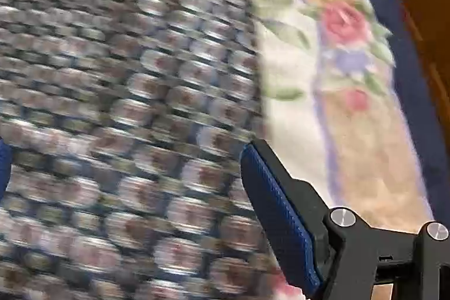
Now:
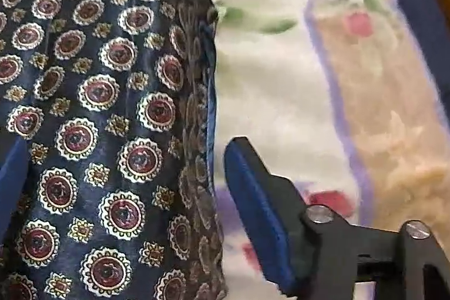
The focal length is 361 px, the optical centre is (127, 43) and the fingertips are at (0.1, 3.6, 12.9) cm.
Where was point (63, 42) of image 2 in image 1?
[180, 96]
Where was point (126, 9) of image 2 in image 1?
[229, 76]
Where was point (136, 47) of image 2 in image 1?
[236, 107]
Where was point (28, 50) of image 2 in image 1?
[150, 99]
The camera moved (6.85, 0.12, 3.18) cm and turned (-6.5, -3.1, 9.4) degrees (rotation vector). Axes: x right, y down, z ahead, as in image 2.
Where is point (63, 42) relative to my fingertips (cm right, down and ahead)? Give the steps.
Same point in image 1: (180, 96)
Lens distortion: small
Corrected for the turn = (180, 96) rotated by (6.5, 3.1, -9.4) degrees = (204, 44)
Disparity in x = 204 - 63 = 141 px
Pixels from centre = 204 - 127 = 77 px
Depth = (focal length * move right - pixels from centre * move ahead) / disparity = (361 * 6.85 - 77 * 3.18) / 141 = (2472.85 - 244.86) / 141 = 2227.99 / 141 = 15.8 cm
Right of the camera = (x - centre x) * depth / focal length = (63 - 127) * 15.8 / 361 = -2.8 cm
Down from the camera = (y - centre y) * depth / focal length = (42 - 43) * 15.8 / 361 = 0.0 cm
Offset = (right, down, depth) - fingertips = (-2.8, 0.0, 15.8) - (0.1, 3.6, 12.9) = (-2.9, -3.6, 2.9) cm
Between the fingers? no
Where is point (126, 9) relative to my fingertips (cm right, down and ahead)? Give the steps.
Same point in image 1: (229, 76)
Lens distortion: small
Corrected for the turn = (229, 76) rotated by (6.5, 3.1, -9.4) degrees = (251, 16)
Disparity in x = 251 - 126 = 125 px
Pixels from centre = 251 - 127 = 124 px
Depth = (focal length * move right - pixels from centre * move ahead) / disparity = (361 * 6.85 - 124 * 3.18) / 125 = (2472.85 - 394.32) / 125 = 2078.53 / 125 = 16.6 cm
Right of the camera = (x - centre x) * depth / focal length = (126 - 127) * 16.6 / 361 = 0.0 cm
Down from the camera = (y - centre y) * depth / focal length = (9 - 43) * 16.6 / 361 = -1.6 cm
Offset = (right, down, depth) - fingertips = (0.0, -1.6, 16.6) - (0.1, 3.6, 12.9) = (-0.1, -5.2, 3.7) cm
Between the fingers? no
